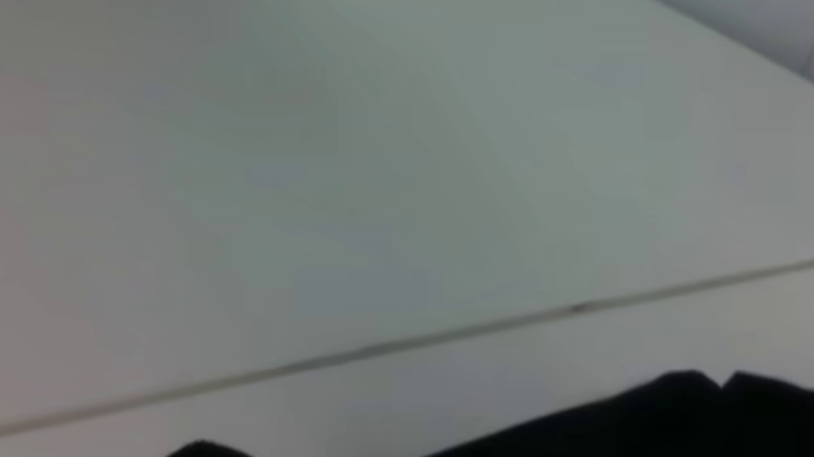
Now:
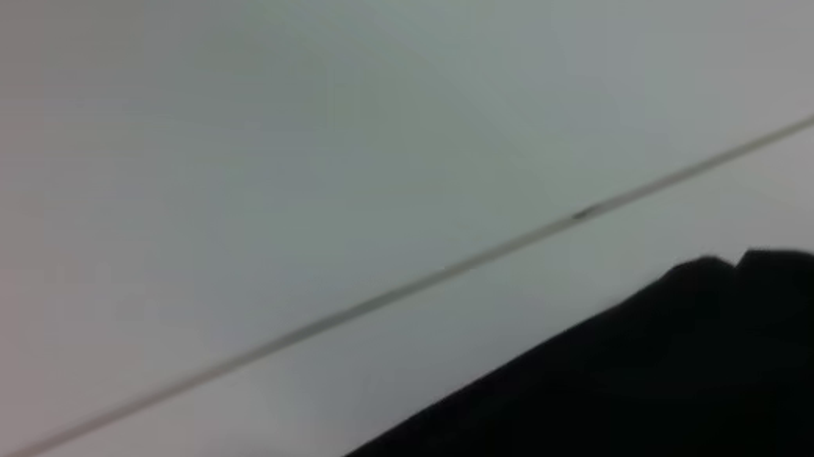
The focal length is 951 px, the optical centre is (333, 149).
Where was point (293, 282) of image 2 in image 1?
[303, 313]
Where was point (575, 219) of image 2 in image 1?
[574, 310]
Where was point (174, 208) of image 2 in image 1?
[196, 220]
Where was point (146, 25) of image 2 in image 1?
[187, 41]
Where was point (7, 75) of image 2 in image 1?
[49, 60]
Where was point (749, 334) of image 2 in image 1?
[727, 450]
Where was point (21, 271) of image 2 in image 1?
[44, 249]
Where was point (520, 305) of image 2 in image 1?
[515, 380]
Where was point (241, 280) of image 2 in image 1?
[254, 302]
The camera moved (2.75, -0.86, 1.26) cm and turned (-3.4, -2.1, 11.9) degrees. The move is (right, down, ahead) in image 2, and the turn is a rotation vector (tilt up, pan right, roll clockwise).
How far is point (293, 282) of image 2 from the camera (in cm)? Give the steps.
In image 1: (303, 313)
Lens distortion: small
Corrected for the turn = (303, 313) rotated by (3.4, 2.1, -11.9) degrees = (366, 255)
Shift in x = 366 - 293 = 73 px
Pixels from centre = 366 - 333 = 33 px
Depth = (focal length * move right - pixels from centre * move ahead) / shift = (951 * 2.75 - 33 * 1.26) / 73 = (2615.25 - 41.58) / 73 = 2573.67 / 73 = 35.3 cm
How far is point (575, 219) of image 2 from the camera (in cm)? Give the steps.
In image 1: (574, 310)
Lens distortion: small
Corrected for the turn = (574, 310) rotated by (3.4, 2.1, -11.9) degrees = (632, 197)
Shift in x = 632 - 575 = 57 px
Pixels from centre = 632 - 333 = 299 px
Depth = (focal length * move right - pixels from centre * move ahead) / shift = (951 * 2.75 - 299 * 1.26) / 57 = (2615.25 - 376.74) / 57 = 2238.51 / 57 = 39.3 cm
